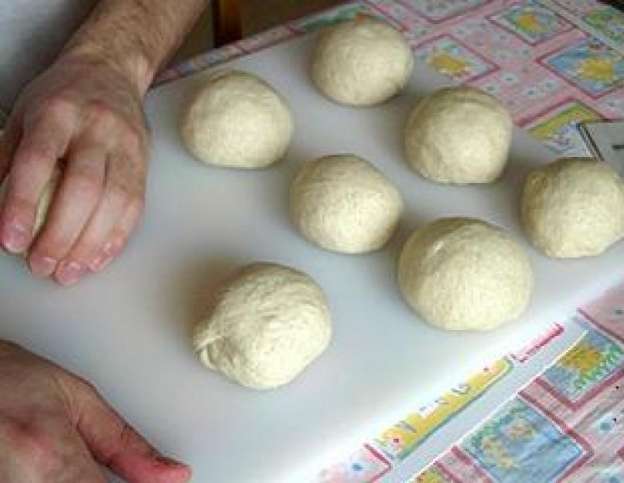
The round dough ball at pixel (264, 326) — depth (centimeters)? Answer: Close to 75.1 centimeters.
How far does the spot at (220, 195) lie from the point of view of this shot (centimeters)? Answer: I'd say 87.3 centimeters.
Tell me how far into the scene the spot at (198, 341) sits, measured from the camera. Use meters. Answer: Close to 0.769 meters.
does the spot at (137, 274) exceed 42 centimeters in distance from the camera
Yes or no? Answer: Yes
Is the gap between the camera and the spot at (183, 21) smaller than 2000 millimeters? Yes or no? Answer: Yes
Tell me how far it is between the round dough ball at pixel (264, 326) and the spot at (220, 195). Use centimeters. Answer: I get 14.4 centimeters.
